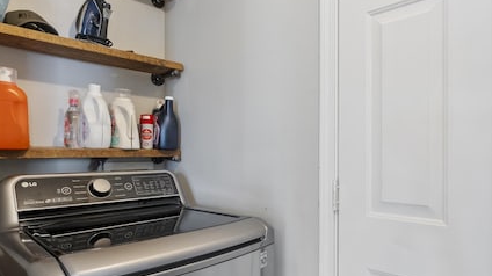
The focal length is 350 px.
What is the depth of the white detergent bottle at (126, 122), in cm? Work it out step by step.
Edge pixels: (123, 89), (126, 149)
Actual span ~ 27.8 cm
Apparent span = sqrt((126 - 123)**2 + (149 - 89)**2) = 60 px
Depth = focal length * actual span / apparent span = 350 * 27.8 / 60 = 162.2 cm
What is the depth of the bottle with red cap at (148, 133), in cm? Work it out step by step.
Edge pixels: (147, 113), (147, 149)
Actual span ~ 17.3 cm
Apparent span = 149 - 113 = 36 px
Depth = focal length * actual span / apparent span = 350 * 17.3 / 36 = 168.2 cm
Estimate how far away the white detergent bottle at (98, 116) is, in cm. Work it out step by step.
Edge pixels: (95, 83), (97, 148)
Actual span ~ 27.7 cm
Apparent span = sqrt((97 - 95)**2 + (148 - 83)**2) = 65 px
Depth = focal length * actual span / apparent span = 350 * 27.7 / 65 = 149.2 cm
